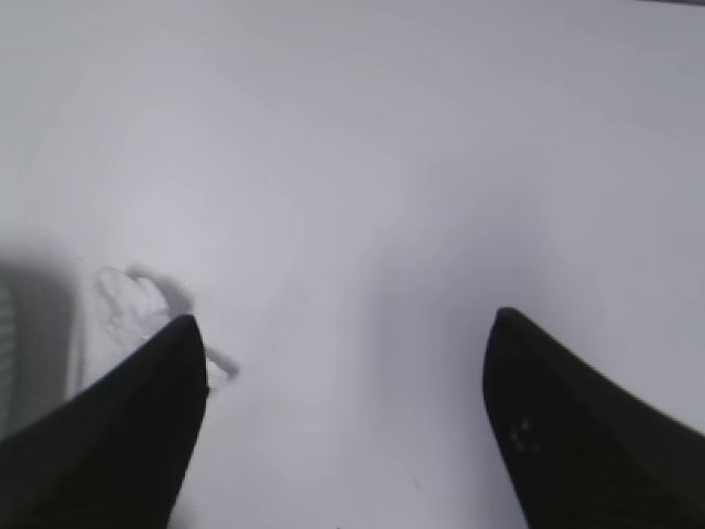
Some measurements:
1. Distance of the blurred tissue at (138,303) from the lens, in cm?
Somewhere near 33.1 centimetres.
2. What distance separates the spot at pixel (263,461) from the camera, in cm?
About 35.2 centimetres from the camera.
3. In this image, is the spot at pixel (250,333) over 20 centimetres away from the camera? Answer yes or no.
yes
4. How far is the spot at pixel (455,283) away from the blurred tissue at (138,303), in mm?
It's about 202 millimetres.
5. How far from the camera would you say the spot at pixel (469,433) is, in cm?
Approximately 36.2 centimetres.
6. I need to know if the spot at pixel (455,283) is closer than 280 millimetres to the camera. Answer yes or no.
no
